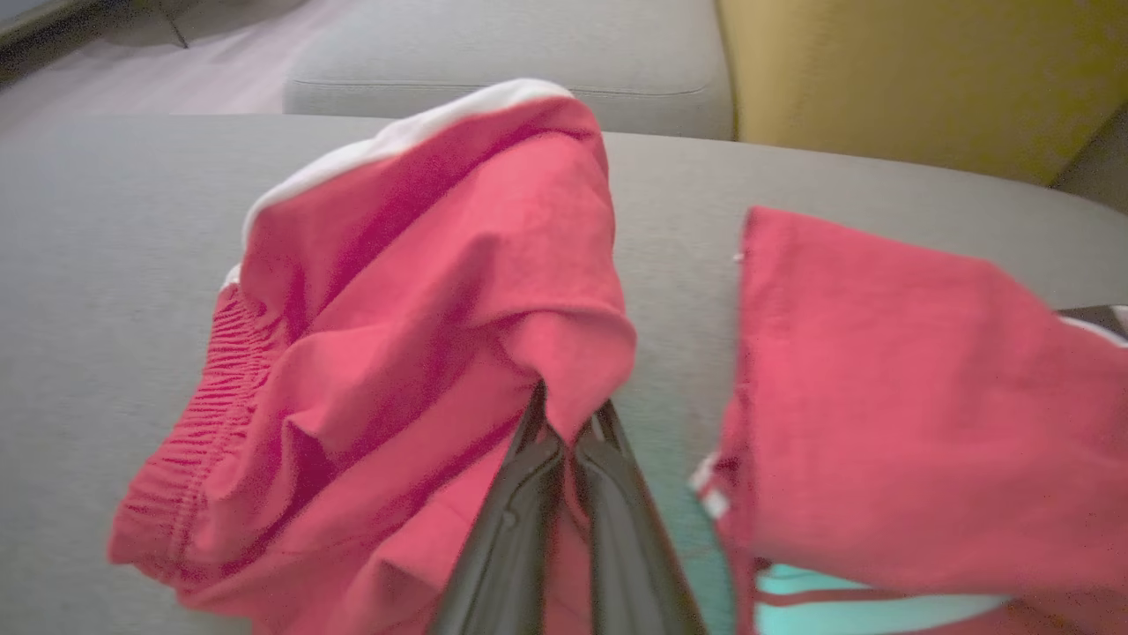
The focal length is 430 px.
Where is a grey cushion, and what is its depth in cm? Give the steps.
Location: (405, 54)
Edges: (309, 48), (726, 70)
Span in pixels = √((726 - 309)² + (70 - 48)²) = 418 px
Physical span ≈ 51.9 cm
Distance from the camera = focal length · physical span / span in pixels = 430 · 51.9 / 418 = 53.4 cm
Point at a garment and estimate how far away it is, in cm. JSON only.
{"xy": [914, 474], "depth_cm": 11.9}
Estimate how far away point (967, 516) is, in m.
0.115
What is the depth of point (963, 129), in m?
0.373
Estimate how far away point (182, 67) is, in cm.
145.0
